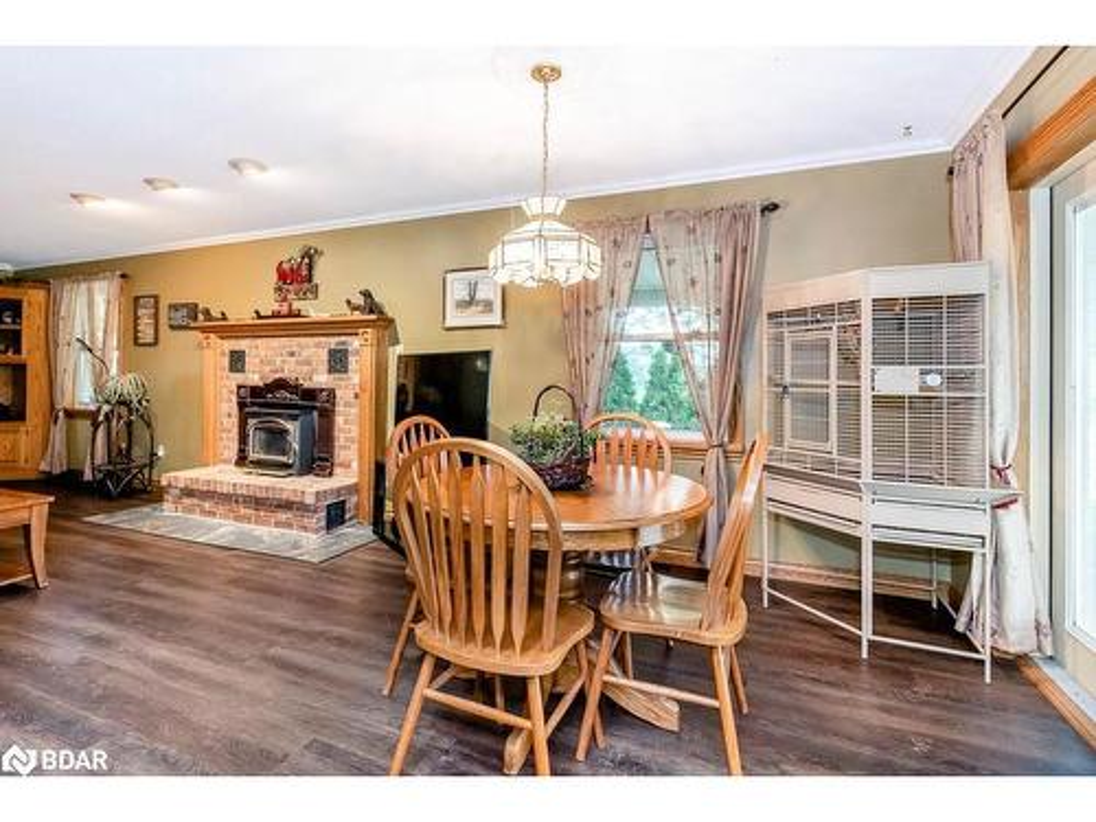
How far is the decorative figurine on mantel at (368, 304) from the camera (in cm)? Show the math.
Edges: (345, 305), (383, 306)
Physical size: about 30.2 cm
Apparent size = sqrt((383 - 345)^2 + (306 - 305)^2) = 38 px
Focal length: about 550 px
Depth = focal length * physical size / apparent size = 550 * 30.2 / 38 = 437.1 cm
